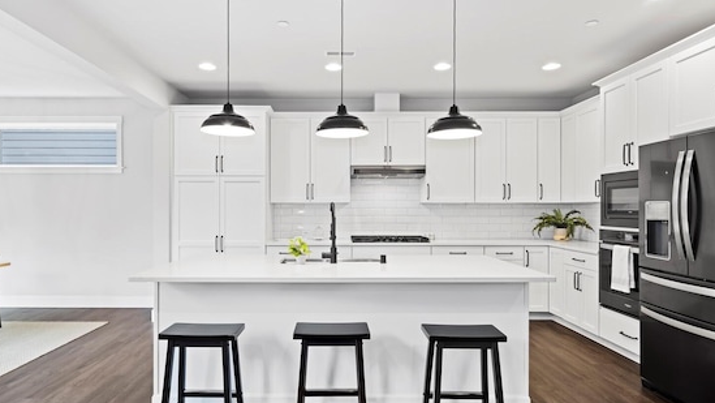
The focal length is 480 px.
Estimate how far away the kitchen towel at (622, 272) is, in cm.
384.6
